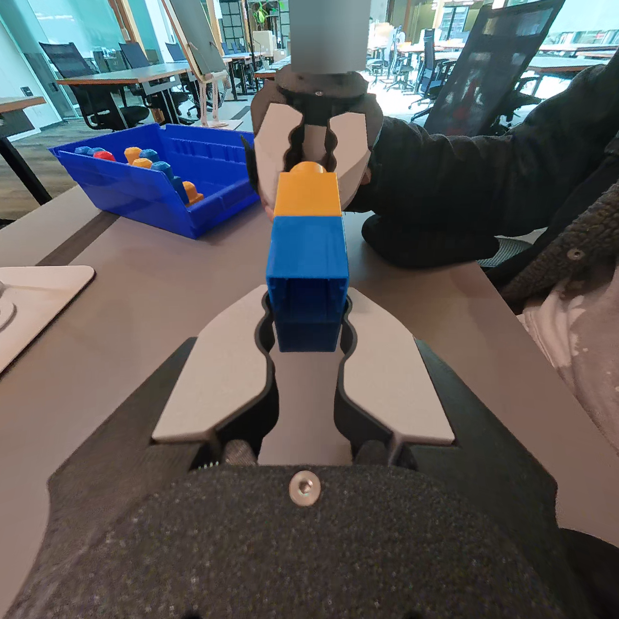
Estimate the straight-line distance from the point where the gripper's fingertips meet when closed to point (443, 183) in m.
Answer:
0.275

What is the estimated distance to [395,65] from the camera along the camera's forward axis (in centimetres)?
487.7

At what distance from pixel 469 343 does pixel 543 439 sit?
0.292 ft

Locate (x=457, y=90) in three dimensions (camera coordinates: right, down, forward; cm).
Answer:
(57.6, -85.3, 101.0)

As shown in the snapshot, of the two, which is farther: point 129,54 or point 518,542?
point 129,54

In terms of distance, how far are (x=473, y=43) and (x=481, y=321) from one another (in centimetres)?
126.6

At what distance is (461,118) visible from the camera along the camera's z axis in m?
0.967

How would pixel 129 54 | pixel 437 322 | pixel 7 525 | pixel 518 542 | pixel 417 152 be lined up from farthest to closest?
1. pixel 129 54
2. pixel 417 152
3. pixel 437 322
4. pixel 7 525
5. pixel 518 542

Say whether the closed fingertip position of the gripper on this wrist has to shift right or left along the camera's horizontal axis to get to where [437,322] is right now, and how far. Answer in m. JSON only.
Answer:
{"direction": "right", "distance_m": 0.134}

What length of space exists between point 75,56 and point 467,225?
4.238m

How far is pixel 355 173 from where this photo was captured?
16.7 cm

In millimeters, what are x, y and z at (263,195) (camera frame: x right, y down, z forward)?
(-29, -72, 165)

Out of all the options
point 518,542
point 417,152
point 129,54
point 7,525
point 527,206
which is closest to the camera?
point 518,542

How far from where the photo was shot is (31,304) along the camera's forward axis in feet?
0.996

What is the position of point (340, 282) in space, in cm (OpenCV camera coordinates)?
(1.2, -1.1, 10.0)

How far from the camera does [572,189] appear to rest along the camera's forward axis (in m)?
0.300

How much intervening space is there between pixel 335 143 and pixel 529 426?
252 mm

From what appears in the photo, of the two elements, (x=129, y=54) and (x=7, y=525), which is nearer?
(x=7, y=525)

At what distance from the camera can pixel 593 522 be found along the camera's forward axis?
0.156 meters

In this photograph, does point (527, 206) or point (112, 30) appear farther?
point (112, 30)

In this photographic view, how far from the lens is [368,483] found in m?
0.050

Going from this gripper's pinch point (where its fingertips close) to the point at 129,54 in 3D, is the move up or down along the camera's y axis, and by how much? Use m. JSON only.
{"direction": "up", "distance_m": 3.274}

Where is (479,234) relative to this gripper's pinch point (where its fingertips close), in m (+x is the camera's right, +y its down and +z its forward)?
(0.234, -0.094, 0.211)

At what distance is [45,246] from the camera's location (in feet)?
1.330

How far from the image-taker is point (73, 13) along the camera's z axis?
4137 millimetres

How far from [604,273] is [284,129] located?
0.311 meters

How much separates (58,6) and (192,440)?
723.5cm
